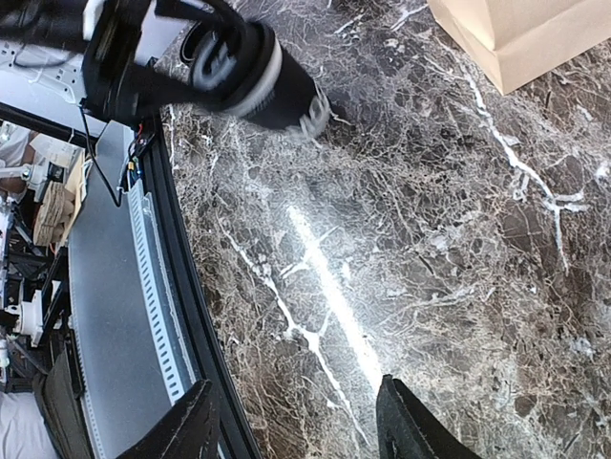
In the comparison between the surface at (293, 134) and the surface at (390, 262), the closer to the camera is the surface at (390, 262).
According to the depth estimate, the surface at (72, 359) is 61 centimeters from the camera.
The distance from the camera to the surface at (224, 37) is 22 centimeters.
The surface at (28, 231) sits 272 centimeters from the camera.
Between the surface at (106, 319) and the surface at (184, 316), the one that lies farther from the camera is the surface at (106, 319).
